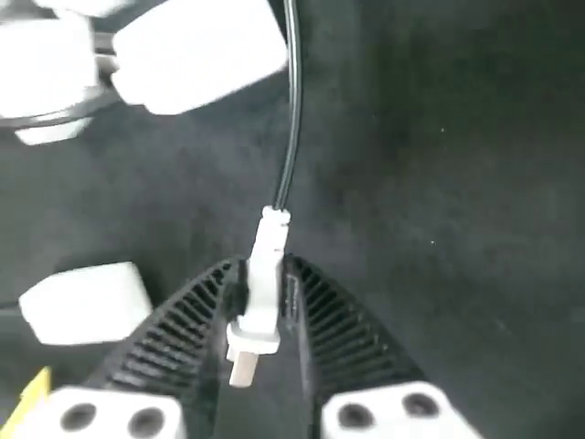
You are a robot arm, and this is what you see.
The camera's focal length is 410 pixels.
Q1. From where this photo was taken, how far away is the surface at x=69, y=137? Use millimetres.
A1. Estimated at 180 millimetres.

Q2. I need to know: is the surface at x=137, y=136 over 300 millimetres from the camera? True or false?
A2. False.

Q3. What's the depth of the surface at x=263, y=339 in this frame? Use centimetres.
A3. Somewhere near 12.8 centimetres.

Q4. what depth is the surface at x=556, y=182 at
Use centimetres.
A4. The surface at x=556, y=182 sits about 15.3 centimetres away.

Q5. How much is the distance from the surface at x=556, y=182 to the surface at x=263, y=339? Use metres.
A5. The distance is about 0.120 metres.

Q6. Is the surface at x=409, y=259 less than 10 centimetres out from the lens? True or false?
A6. False.

